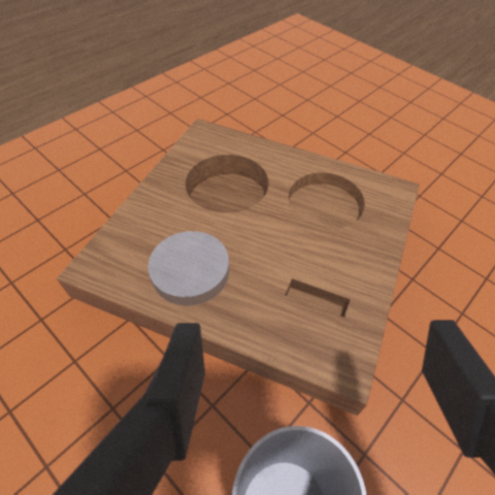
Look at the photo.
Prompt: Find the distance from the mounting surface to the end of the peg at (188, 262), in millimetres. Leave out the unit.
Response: 9

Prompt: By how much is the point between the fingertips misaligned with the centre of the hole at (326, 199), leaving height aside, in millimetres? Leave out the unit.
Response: 125

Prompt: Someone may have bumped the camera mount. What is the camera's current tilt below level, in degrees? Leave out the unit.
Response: 53

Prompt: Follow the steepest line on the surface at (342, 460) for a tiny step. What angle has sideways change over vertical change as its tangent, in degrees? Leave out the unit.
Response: 1

